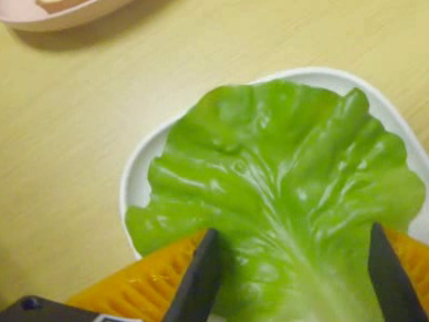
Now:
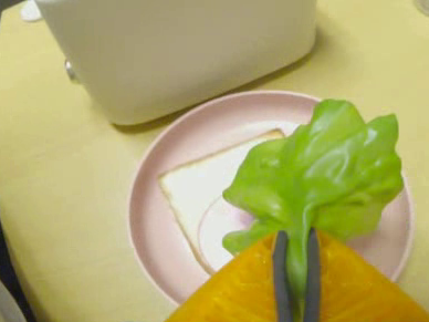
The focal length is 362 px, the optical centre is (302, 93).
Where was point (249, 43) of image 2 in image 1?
out of view
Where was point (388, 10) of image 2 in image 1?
out of view
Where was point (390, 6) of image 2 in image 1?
out of view
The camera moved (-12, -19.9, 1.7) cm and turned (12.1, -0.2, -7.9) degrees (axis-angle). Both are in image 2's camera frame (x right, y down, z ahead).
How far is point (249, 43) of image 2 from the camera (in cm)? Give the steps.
Match in image 1: out of view, so can't triangulate
Depth ≈ 28.5 cm
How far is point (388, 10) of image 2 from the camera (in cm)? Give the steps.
Match in image 1: out of view, so can't triangulate
Depth ≈ 41.9 cm
